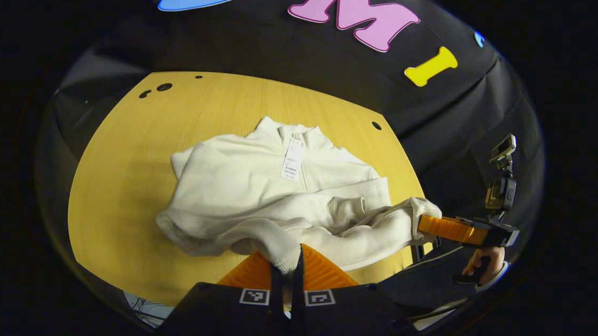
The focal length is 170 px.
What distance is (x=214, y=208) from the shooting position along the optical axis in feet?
0.852

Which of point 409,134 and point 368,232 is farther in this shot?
point 409,134

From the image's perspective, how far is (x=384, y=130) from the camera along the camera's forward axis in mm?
687

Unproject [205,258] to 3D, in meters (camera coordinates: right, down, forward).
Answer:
(-0.152, 0.169, 0.211)

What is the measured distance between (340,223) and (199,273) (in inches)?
10.51

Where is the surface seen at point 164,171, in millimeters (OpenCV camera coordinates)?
(-266, 7, 260)

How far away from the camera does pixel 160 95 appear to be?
1.150 feet

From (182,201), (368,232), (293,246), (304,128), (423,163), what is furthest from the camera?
(423,163)

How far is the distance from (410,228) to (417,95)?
2.188ft

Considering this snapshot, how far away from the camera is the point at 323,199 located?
1.044ft

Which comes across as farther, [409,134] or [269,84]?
[409,134]

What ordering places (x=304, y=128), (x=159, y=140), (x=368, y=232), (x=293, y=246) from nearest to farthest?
(x=293, y=246), (x=368, y=232), (x=159, y=140), (x=304, y=128)

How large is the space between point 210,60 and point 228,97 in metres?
0.215

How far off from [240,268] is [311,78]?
66.3cm

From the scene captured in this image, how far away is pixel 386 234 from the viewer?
0.161 metres

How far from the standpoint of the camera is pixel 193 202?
247mm

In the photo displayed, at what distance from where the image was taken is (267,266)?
9.0 cm

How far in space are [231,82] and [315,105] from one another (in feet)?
1.026

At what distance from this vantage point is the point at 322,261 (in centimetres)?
9.8

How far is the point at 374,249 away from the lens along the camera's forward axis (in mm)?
150

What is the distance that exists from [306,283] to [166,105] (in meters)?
0.543

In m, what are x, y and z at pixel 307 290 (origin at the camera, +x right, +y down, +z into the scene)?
(0.005, 0.071, 0.066)

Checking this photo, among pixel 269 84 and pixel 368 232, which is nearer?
pixel 368 232
